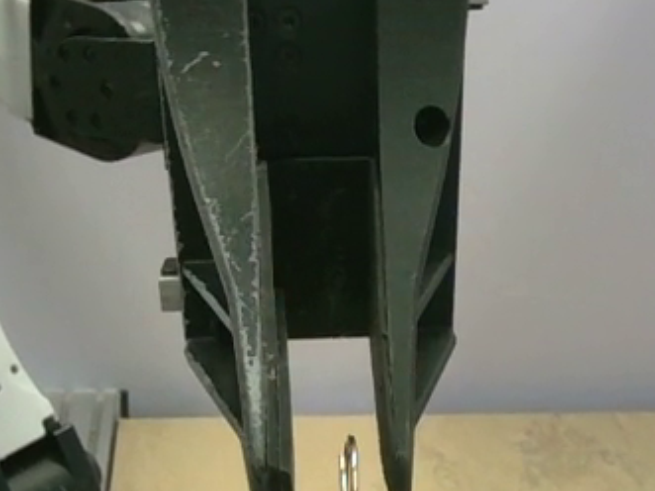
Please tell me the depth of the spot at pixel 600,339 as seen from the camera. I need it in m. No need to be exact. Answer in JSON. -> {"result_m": 0.89}
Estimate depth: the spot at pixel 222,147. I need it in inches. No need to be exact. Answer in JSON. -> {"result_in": 8}
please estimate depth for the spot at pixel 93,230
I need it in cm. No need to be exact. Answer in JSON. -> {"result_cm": 77}
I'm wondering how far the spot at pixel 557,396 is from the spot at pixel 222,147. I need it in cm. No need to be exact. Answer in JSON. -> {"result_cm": 79}
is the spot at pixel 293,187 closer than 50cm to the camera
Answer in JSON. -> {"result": true}
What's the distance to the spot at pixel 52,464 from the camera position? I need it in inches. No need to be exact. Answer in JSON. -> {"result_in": 20}
